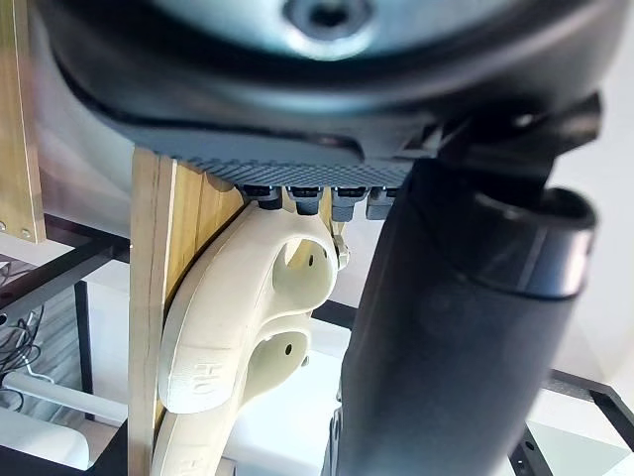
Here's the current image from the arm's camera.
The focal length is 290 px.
The surface at column 495, row 19 and the surface at column 250, row 68 sit about 30 millimeters from each other.
Judging by eye, the surface at column 31, row 153 is 321 millimeters from the camera.
The distance from the camera to the surface at column 21, row 21 is 259 millimeters.
The z-distance from the camera to the surface at column 476, row 73 is 40 millimeters.
